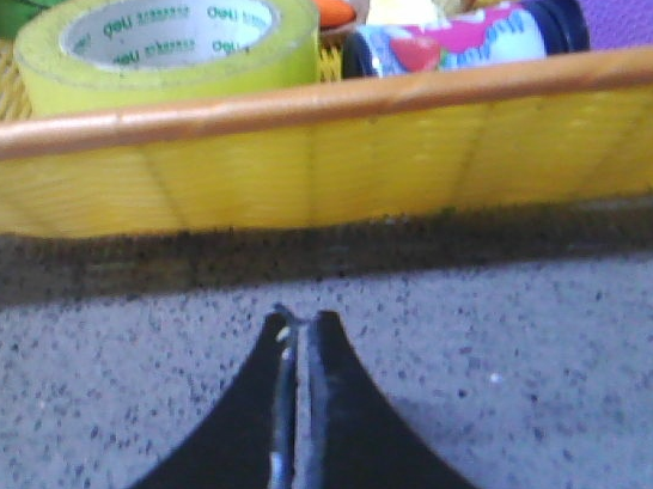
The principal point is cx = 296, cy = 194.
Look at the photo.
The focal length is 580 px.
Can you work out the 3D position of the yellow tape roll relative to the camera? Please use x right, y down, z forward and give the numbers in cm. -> (-4.3, -7.1, 26.4)
